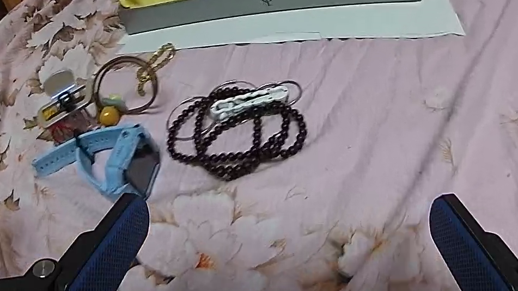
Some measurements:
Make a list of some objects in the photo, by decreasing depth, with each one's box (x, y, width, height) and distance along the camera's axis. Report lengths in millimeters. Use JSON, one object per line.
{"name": "gold chain bracelet", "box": [92, 44, 84, 78], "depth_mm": 303}
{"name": "brown bangle", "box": [92, 55, 67, 60], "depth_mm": 302}
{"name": "dark beaded bracelet", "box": [167, 87, 140, 94], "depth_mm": 213}
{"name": "light blue smartwatch", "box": [32, 125, 128, 75], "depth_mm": 198}

